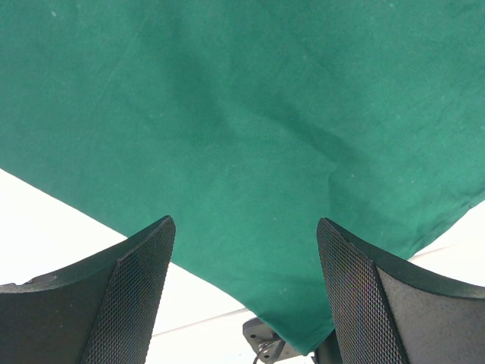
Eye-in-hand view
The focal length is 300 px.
The remaining forward travel before the fingers are even with the green cloth seen at <250, 119> is 10 centimetres.
